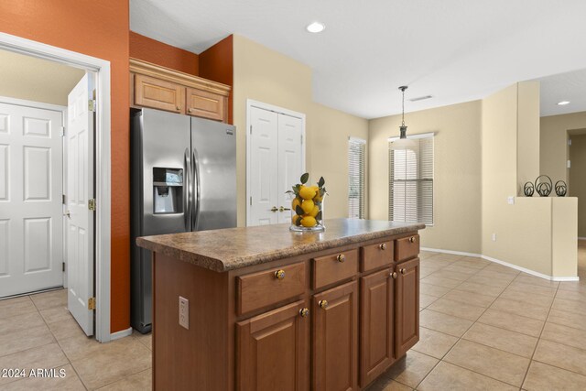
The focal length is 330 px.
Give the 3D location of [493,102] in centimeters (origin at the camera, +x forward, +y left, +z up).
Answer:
(546, -335, 156)

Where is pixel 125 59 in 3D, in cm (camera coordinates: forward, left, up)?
(266, 136, 111)

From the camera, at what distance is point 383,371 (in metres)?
1.91

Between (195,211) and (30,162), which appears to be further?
(30,162)

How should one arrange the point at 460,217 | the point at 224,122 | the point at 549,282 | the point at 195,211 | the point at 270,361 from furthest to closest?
the point at 460,217
the point at 549,282
the point at 224,122
the point at 195,211
the point at 270,361

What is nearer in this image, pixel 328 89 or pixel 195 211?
pixel 195 211

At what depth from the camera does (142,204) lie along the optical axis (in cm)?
261

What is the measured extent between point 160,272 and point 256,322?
58cm

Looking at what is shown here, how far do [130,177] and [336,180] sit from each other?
4.35 meters

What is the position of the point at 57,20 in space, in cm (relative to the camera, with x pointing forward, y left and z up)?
(231, 167, 124)

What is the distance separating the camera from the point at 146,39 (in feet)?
11.3

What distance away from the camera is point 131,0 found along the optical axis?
281cm

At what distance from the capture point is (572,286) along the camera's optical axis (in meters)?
4.12

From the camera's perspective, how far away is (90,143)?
257cm

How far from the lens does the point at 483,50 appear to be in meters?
3.80

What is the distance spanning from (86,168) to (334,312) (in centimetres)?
227

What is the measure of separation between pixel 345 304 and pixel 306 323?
0.30 m

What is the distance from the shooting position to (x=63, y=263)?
394 cm

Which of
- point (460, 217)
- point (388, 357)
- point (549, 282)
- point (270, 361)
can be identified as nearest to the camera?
point (270, 361)

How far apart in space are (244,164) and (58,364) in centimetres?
226

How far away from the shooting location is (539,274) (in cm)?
456

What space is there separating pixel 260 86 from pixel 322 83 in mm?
1601
